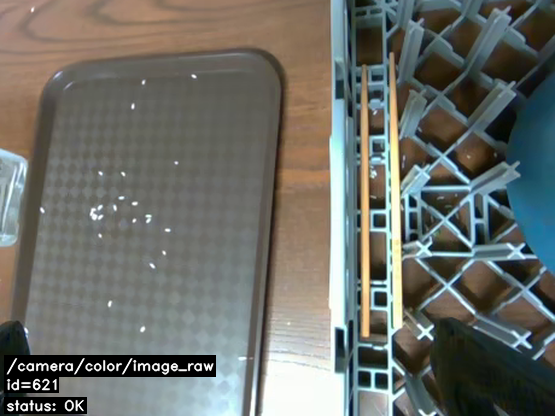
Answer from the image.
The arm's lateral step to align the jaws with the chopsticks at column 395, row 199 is 13.5 centimeters right.
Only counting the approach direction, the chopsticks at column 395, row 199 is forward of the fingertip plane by 23.2 centimeters.
